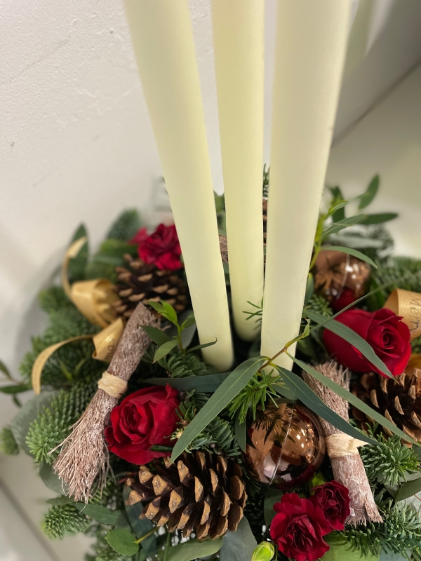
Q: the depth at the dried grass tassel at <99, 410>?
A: 14.7 in
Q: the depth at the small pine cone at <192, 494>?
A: 14.1 in
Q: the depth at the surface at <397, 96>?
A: 20.9 in
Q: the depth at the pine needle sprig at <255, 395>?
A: 13.8 in
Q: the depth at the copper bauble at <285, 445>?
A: 13.8 in
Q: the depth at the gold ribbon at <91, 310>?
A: 18.6 in
